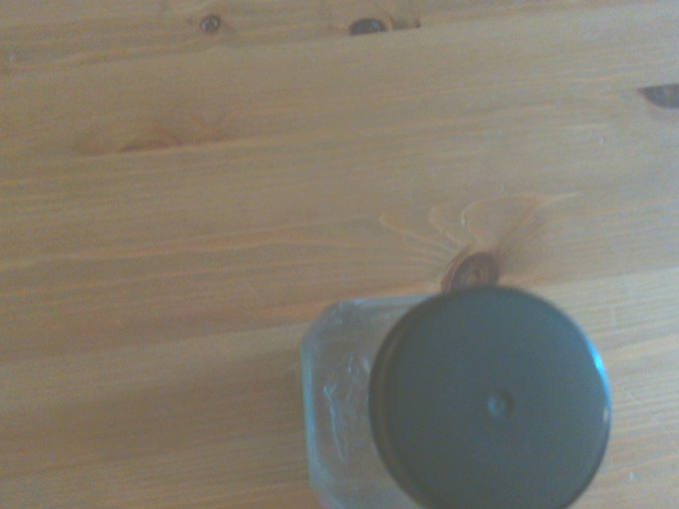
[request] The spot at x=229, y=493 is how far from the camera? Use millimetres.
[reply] 285
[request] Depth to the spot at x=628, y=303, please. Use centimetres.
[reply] 31.3
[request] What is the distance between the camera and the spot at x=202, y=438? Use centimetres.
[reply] 29.0
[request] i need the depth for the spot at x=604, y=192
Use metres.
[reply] 0.324
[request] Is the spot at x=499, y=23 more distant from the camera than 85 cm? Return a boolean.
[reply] false
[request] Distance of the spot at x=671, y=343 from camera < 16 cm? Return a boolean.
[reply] false
